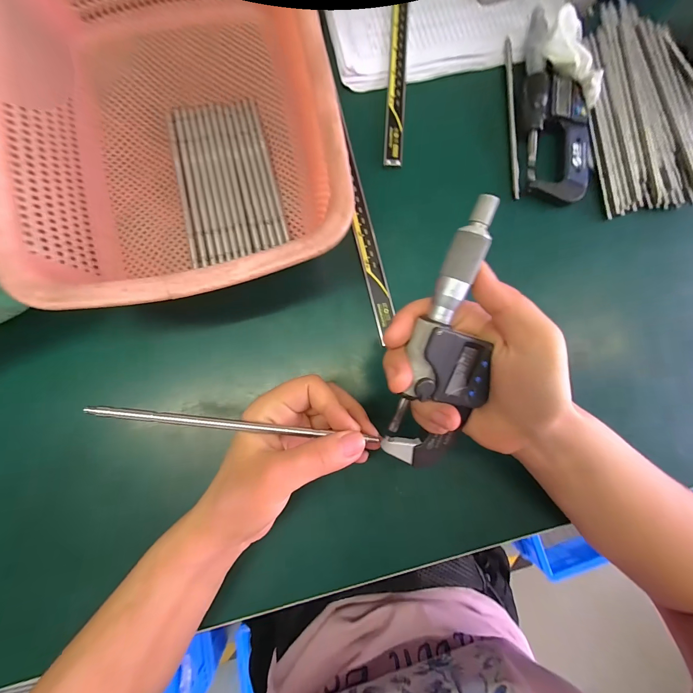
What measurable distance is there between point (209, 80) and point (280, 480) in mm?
340

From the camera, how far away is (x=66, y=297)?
7.17 inches

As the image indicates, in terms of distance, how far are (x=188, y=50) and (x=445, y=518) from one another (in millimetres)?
459

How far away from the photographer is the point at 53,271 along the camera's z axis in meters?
0.20

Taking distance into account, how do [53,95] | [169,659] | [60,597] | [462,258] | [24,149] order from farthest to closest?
1. [60,597]
2. [53,95]
3. [24,149]
4. [169,659]
5. [462,258]

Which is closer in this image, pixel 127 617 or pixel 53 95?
pixel 127 617

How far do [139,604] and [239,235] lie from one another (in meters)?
0.25

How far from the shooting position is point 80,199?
25.0cm

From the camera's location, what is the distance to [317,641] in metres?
0.29

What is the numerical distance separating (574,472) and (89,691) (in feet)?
0.97

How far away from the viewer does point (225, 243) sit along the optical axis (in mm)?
258

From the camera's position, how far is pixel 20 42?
23.4cm

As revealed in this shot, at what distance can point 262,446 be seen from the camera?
0.592 ft

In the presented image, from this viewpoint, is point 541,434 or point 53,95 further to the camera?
point 53,95

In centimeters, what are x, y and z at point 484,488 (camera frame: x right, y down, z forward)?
(11.0, 11.4, 25.3)

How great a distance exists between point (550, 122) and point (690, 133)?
4.74 inches

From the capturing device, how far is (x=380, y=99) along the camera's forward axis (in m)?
0.29

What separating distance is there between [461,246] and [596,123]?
23.8 centimetres

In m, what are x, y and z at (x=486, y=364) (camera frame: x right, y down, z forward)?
(0.081, 0.011, 0.182)

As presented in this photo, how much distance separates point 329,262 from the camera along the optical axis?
0.881ft

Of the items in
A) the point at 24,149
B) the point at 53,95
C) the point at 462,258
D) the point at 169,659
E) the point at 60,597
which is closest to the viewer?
the point at 462,258

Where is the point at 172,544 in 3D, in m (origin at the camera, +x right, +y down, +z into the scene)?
(-0.097, 0.111, 0.177)

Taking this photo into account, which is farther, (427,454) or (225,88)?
(225,88)
